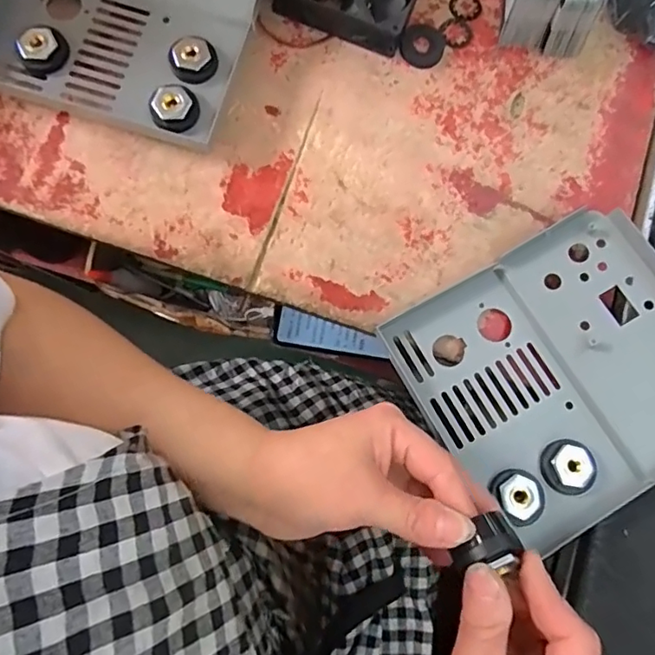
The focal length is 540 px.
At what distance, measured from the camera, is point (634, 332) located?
322 mm

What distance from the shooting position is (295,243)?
1.153 feet

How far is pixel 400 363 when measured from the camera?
340 millimetres

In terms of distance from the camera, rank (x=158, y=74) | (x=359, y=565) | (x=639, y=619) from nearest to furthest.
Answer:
(x=639, y=619) → (x=158, y=74) → (x=359, y=565)

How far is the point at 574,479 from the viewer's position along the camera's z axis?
310 millimetres

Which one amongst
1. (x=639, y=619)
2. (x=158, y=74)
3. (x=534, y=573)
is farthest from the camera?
(x=158, y=74)

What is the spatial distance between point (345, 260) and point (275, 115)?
0.11 m

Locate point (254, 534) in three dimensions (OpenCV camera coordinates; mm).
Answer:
(-47, 135, 372)

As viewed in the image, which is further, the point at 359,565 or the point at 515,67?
the point at 359,565

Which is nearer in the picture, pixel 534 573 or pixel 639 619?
pixel 534 573

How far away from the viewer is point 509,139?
1.198 feet

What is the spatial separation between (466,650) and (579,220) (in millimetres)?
251

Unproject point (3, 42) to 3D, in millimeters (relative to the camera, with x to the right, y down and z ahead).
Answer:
(-206, -183, 346)

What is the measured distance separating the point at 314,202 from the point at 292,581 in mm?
257

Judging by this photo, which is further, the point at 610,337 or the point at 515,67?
the point at 515,67

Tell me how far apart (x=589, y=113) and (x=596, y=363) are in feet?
0.59

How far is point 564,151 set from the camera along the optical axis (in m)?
0.37

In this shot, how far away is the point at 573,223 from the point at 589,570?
0.21 metres

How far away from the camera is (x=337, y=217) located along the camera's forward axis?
35.5 centimetres

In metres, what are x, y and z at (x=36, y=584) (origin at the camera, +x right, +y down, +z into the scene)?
(-0.091, 0.080, 0.182)

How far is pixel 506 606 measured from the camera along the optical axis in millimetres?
230

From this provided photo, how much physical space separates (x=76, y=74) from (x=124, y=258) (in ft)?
1.29

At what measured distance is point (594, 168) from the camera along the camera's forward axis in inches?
14.38
